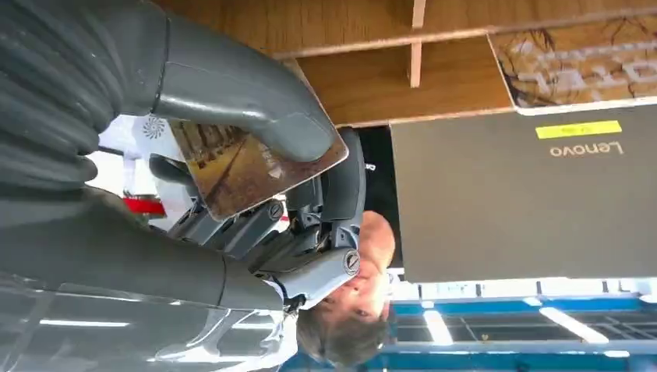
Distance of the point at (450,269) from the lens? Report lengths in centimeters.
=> 28.7 cm
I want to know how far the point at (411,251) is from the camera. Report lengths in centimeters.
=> 30.1 cm
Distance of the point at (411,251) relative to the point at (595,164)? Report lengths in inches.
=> 7.2 in
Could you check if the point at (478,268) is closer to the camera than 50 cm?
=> Yes
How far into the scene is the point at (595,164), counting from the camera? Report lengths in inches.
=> 11.8 in
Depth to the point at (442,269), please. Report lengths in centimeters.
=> 28.8 cm
